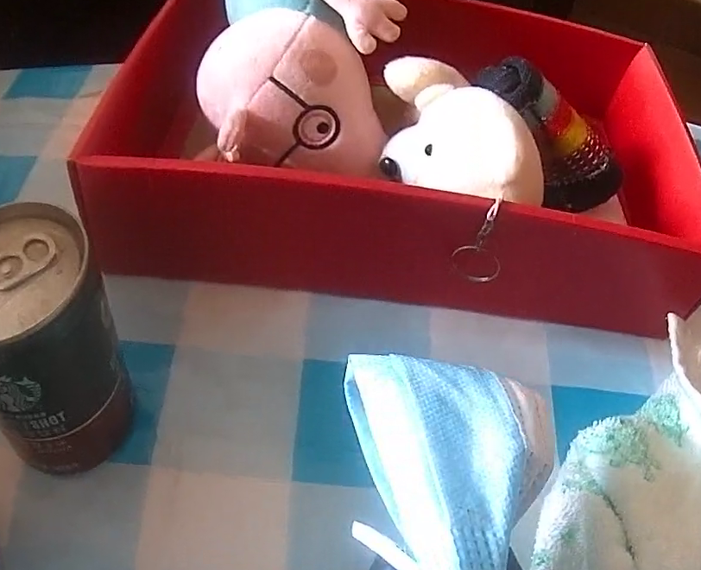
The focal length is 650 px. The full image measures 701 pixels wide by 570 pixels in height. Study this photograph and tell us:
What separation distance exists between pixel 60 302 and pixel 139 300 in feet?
0.384

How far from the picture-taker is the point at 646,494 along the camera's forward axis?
0.201 m

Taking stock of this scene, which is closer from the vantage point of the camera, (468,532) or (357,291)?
(468,532)

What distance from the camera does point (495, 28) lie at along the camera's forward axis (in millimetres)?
368

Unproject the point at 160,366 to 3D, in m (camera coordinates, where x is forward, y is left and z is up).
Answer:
(0.266, 0.081, -0.032)

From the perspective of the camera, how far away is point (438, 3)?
0.361 m

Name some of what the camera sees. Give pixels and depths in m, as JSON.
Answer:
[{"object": "blue face mask", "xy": [446, 454], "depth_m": 0.126}, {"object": "pink pig plush", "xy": [280, 98], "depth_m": 0.277}, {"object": "white plush", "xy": [469, 151], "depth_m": 0.263}, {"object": "red box", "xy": [365, 237], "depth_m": 0.264}]

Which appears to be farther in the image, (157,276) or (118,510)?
(157,276)

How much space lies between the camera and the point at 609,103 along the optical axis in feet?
1.301

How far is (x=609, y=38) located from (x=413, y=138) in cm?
17.3

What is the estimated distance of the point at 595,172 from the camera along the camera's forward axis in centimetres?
30.8

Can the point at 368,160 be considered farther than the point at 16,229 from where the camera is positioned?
Yes

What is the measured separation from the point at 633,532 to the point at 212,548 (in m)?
0.152

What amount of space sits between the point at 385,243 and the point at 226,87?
4.04 inches

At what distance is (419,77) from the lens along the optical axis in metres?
0.287

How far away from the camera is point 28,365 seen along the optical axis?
0.556ft

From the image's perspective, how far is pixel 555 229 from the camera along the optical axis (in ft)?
0.820

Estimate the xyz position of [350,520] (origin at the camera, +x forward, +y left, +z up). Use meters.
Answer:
(0.233, 0.001, -0.088)
